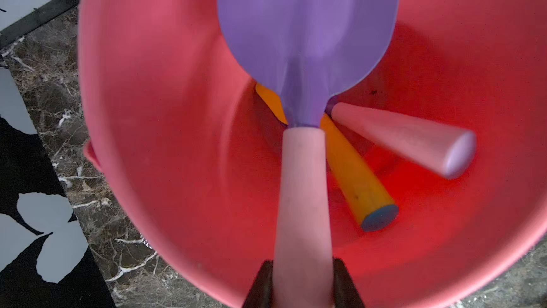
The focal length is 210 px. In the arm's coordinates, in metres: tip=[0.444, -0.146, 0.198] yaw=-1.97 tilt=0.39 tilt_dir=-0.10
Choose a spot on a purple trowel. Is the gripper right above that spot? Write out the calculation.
Purple trowel: at (308, 19)
Going straight down, the gripper lands at: (297, 268)
Error right in the image: about 0.004 m
Error up in the image: about 0.104 m
Image right, in the arm's axes = (cos(yaw), sin(yaw)) = (cos(-1.97), sin(-1.97)) = (-0.389, -0.921)
Image up, in the arm's axes = (-sin(yaw), cos(yaw)) = (0.921, -0.389)
Move = error right * image right + error up * image up = 0.004 * (-0.389, -0.921) + 0.104 * (0.921, -0.389) = (0.094, -0.044) m
Goal = tip + move = (0.444, -0.146) + (0.094, -0.044) = (0.538, -0.190) m
Length of the move = sqrt(0.094^2 + (-0.044)^2) = 0.104 m
Lined up (within 0.02 m)? 0.104 >= 0.02, so no
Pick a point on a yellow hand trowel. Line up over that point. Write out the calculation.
Yellow hand trowel: at (373, 207)
Going straight down, the gripper lands at: (297, 268)
Error right in the image: about 0.038 m
Error up in the image: about 0.017 m
Image right, in the arm's axes = (cos(yaw), sin(yaw)) = (cos(-1.97), sin(-1.97)) = (-0.389, -0.921)
Image up, in the arm's axes = (-sin(yaw), cos(yaw)) = (0.921, -0.389)
Move = error right * image right + error up * image up = 0.038 * (-0.389, -0.921) + 0.017 * (0.921, -0.389) = (0.001, -0.042) m
Goal = tip + move = (0.444, -0.146) + (0.001, -0.042) = (0.445, -0.188) m
Length of the move = sqrt(0.001^2 + (-0.042)^2) = 0.042 m
Lined up before moving (within 0.02 m)? 0.042 >= 0.02, so no
